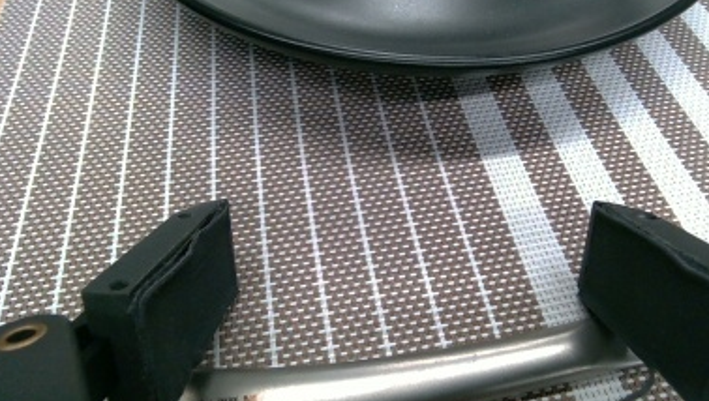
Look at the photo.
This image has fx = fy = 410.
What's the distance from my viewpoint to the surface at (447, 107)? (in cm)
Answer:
12.5 cm
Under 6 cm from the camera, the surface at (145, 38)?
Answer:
No
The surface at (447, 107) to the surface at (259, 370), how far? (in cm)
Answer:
9.0 cm
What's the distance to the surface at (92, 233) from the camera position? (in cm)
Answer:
11.0 cm
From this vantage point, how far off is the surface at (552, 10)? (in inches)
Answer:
5.1 in
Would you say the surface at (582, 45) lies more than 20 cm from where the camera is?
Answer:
No
